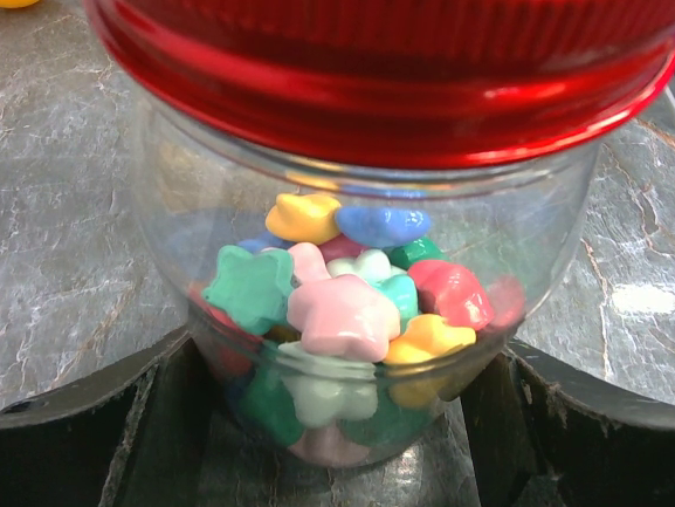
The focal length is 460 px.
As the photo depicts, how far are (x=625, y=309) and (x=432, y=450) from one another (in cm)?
9.3

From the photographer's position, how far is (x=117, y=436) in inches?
3.00

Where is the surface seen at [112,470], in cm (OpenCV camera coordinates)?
(-3.7, 3.6, 7.5)

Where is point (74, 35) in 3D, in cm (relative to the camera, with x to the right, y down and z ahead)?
(-13.8, -11.4, 24.3)

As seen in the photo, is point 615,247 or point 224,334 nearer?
point 224,334

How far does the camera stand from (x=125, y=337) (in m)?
0.151

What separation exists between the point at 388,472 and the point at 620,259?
0.126 meters

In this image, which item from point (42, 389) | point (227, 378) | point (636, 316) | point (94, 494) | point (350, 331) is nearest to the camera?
point (94, 494)

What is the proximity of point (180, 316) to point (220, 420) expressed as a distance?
3.7 centimetres

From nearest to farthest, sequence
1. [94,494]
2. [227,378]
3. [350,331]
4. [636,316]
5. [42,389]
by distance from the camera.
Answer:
[94,494], [350,331], [227,378], [42,389], [636,316]

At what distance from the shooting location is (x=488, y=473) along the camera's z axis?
0.368 feet

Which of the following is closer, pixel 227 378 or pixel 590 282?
pixel 227 378

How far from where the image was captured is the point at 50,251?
16.8 centimetres

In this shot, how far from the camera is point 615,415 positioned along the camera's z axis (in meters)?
0.067

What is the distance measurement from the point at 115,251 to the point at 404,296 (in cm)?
12.0

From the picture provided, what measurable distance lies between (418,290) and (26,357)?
0.127 m

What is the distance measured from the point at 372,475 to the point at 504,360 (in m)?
0.056

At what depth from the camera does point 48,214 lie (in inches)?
6.98

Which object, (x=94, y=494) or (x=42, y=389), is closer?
(x=94, y=494)

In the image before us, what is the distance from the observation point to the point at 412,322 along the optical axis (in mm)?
97

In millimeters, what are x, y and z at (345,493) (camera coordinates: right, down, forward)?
(2, 68, 128)

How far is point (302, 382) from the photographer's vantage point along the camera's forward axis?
96 mm

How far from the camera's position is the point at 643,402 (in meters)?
0.077
